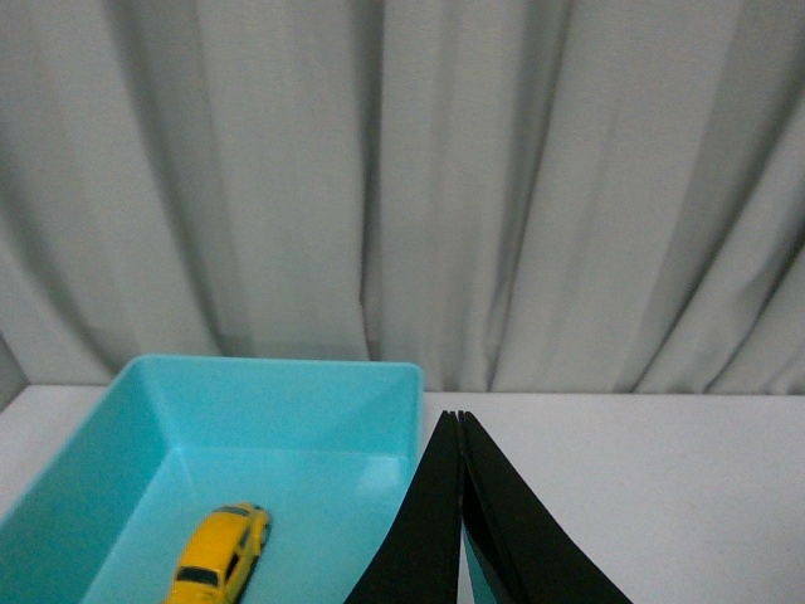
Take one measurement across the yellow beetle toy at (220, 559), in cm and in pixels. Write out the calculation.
Actual span: about 4.9 cm
Edges: (187, 544), (250, 573)
Span in the image = sqrt((250 - 187)^2 + (573 - 544)^2) = 69 px
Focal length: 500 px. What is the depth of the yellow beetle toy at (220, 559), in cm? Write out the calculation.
Depth = focal length * actual span / span in the image = 500 * 4.9 / 69 = 35.5 cm
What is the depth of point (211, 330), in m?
0.484
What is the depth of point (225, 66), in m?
0.332
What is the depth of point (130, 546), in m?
0.383
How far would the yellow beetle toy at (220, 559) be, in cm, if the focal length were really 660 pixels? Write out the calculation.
Depth = focal length * actual span / span in the image = 660 * 4.9 / 69 = 46.9 cm
